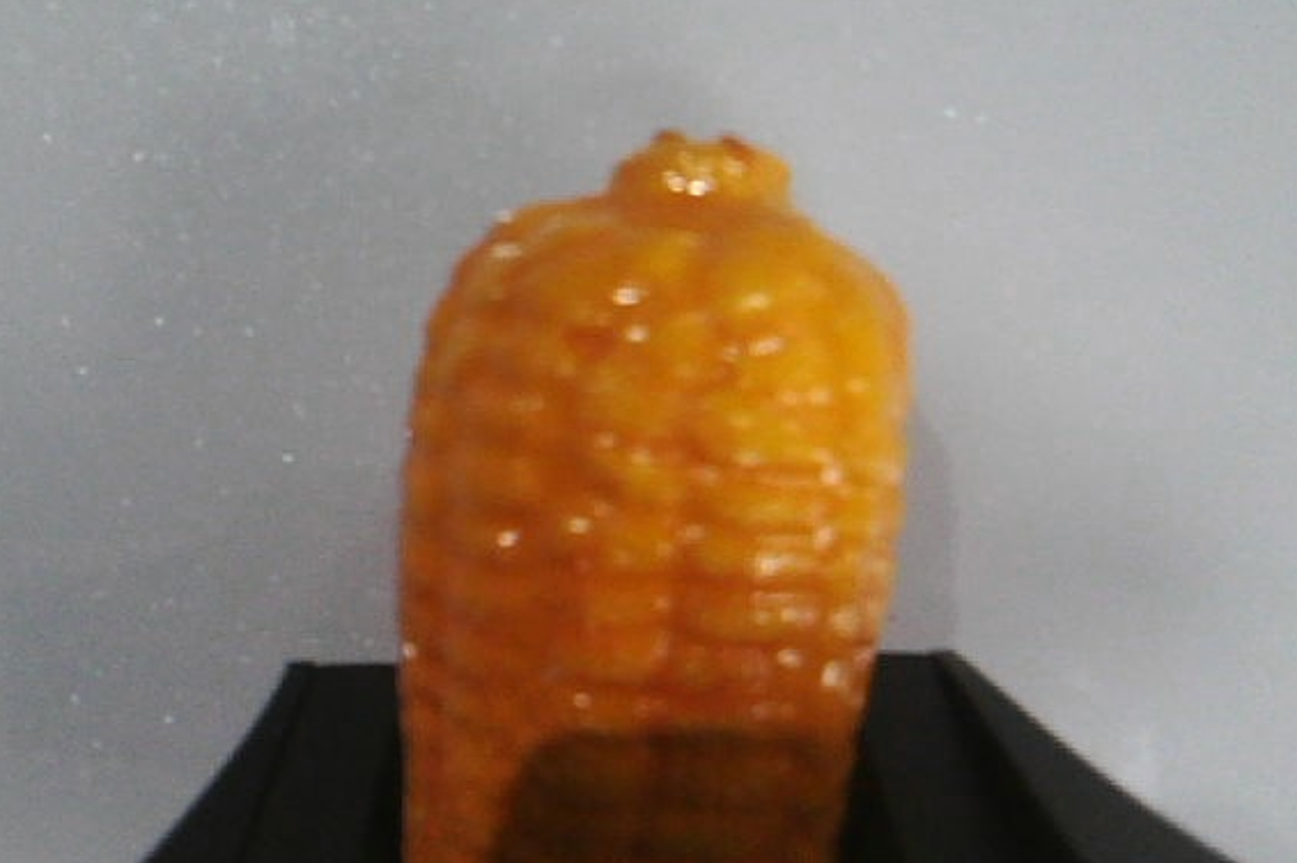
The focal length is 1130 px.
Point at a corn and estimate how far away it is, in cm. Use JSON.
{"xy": [655, 464], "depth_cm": 8.0}
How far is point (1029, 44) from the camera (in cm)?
12.4
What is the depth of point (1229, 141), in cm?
12.4
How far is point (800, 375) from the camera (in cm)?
8.2
